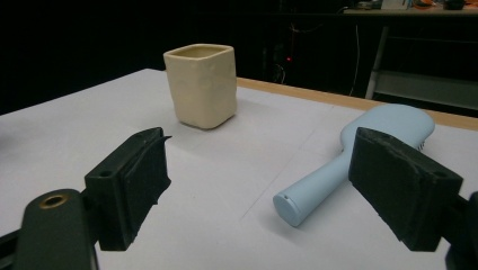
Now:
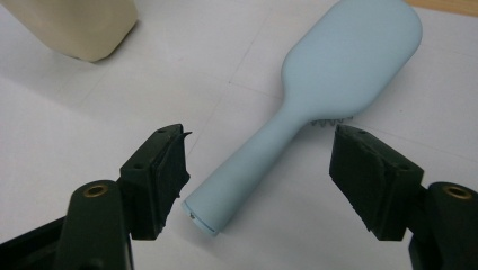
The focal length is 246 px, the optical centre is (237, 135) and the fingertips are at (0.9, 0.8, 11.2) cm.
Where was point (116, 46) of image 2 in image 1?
[221, 123]
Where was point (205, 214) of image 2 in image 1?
[295, 197]
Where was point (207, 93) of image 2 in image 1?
[284, 153]
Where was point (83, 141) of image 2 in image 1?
[194, 168]
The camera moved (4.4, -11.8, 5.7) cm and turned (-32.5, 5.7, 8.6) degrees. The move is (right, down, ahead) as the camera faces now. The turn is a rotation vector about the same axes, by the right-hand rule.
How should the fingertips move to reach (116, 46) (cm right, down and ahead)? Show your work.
Match in image 1: (221, 123)
Lens distortion: small
With the camera's turn undone = (221, 123) rotated by (32.5, -5.7, -8.6) degrees = (175, -34)
Parallax in y = -34 - 46 = -80 px
Pixels from centre = -34 - 135 = -169 px
Depth = (focal length * move down - pixels from centre * move ahead) / parallax = (246 * (-11.8) - (-169) * 5.7) / (-80) = (-2902.8 - (-963.3)) / (-80) = -1939.5 / (-80) = 24.2 cm
Right of the camera ~ -12.1 cm
Down from the camera ~ -8.9 cm
From the fingertips = (right, down, depth) - fingertips = (-12.1, -8.9, 24.2) - (0.9, 0.8, 11.2) = (-13.0, -9.7, 13.0) cm
If I closed now, would that point be between the fingertips? no
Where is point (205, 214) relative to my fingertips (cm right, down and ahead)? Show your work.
Match in image 1: (295, 197)
Lens distortion: small
With the camera's turn undone = (295, 197) rotated by (32.5, -5.7, -8.6) degrees = (268, 46)
Parallax in y = 46 - 214 = -168 px
Pixels from centre = 46 - 135 = -89 px
Depth = (focal length * move down - pixels from centre * move ahead) / parallax = (246 * (-11.8) - (-89) * 5.7) / (-168) = (-2902.8 - (-507.3)) / (-168) = -2395.5 / (-168) = 14.3 cm
Right of the camera = (x - centre x) * depth / focal length = (205 - 237) * 14.3 / 246 = -1.9 cm
Down from the camera = (y - centre y) * depth / focal length = (214 - 135) * 14.3 / 246 = 4.6 cm
From the fingertips = (right, down, depth) - fingertips = (-1.9, 4.6, 14.3) - (0.9, 0.8, 11.2) = (-2.8, 3.8, 3.1) cm
If I closed now, would that point be between the fingertips? no
